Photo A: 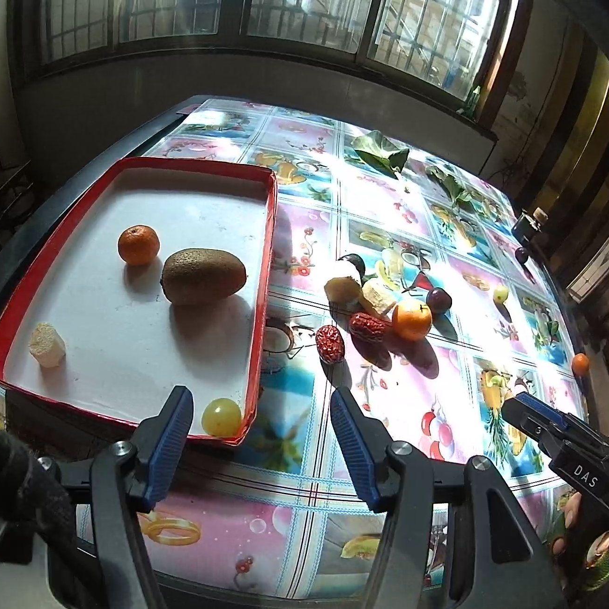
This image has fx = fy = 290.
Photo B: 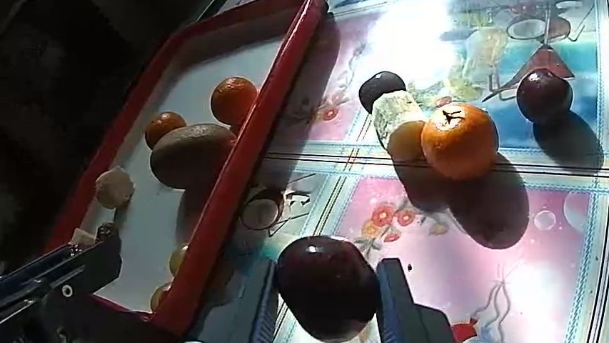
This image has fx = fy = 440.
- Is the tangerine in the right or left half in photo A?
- left
